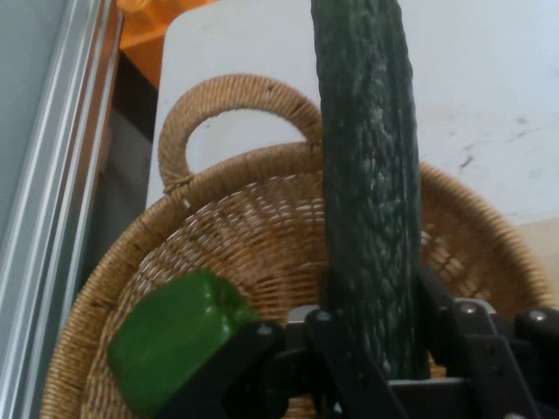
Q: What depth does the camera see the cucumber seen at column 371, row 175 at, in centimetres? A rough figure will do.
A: 16 centimetres
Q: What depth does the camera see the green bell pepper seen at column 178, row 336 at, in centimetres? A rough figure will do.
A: 28 centimetres
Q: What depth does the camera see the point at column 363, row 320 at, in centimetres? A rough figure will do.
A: 16 centimetres
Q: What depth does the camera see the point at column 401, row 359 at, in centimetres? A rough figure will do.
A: 15 centimetres
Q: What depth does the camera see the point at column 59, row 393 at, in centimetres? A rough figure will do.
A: 28 centimetres
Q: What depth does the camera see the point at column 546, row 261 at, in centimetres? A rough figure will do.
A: 30 centimetres
